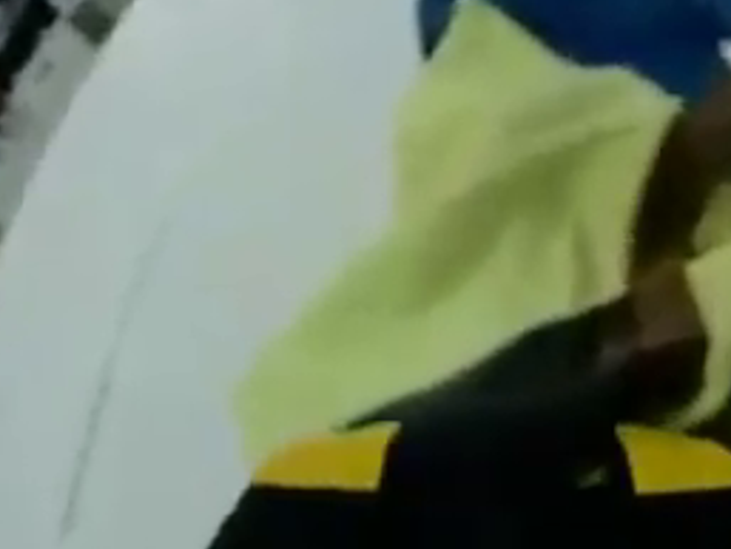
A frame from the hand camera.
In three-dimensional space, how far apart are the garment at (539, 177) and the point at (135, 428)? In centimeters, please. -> 29.8
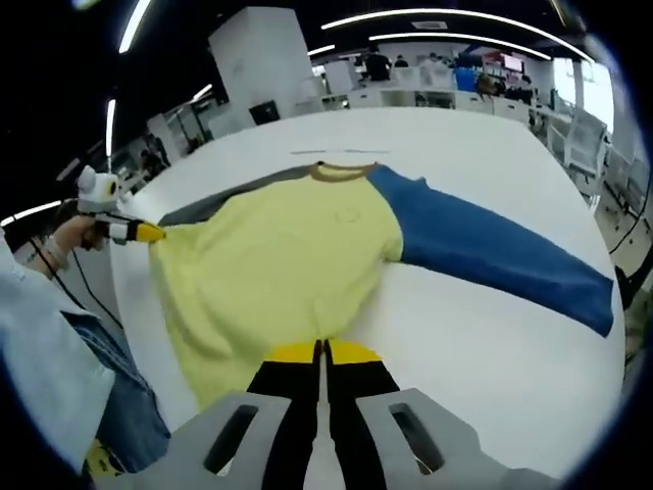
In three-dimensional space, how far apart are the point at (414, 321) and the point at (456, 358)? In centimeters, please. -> 4.9
